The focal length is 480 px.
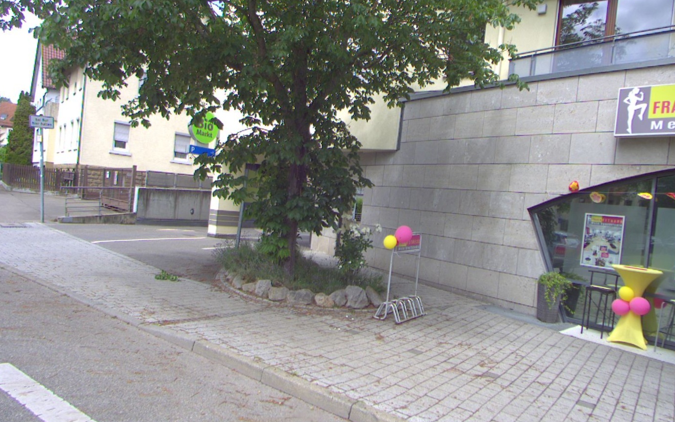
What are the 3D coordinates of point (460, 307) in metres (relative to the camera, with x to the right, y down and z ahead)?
(2.20, 1.66, 8.61)

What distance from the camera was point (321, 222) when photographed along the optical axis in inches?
302

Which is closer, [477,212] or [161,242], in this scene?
[477,212]

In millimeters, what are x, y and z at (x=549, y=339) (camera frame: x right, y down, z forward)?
(3125, 1826, 7062)

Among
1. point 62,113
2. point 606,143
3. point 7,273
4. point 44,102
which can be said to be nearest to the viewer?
point 7,273

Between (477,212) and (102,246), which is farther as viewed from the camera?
(102,246)

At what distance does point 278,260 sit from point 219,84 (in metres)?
3.00

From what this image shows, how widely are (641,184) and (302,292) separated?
5648 millimetres

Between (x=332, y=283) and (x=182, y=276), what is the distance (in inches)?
119

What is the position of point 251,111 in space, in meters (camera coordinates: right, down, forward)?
(-1.50, -1.67, 8.50)

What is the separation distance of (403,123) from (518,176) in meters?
3.50

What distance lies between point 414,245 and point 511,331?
6.34 feet

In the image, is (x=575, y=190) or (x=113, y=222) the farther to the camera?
(x=113, y=222)

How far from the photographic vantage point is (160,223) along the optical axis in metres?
18.1

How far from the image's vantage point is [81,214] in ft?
55.9

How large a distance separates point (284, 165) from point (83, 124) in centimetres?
2146

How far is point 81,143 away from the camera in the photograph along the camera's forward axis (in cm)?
2551

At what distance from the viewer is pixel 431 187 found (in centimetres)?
1089

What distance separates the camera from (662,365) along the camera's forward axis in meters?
6.32

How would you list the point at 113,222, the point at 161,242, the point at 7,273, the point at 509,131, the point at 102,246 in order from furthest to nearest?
the point at 113,222 > the point at 161,242 > the point at 102,246 > the point at 509,131 > the point at 7,273

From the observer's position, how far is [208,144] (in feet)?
52.1

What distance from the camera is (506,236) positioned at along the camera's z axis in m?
9.27

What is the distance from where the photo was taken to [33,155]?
3887 cm
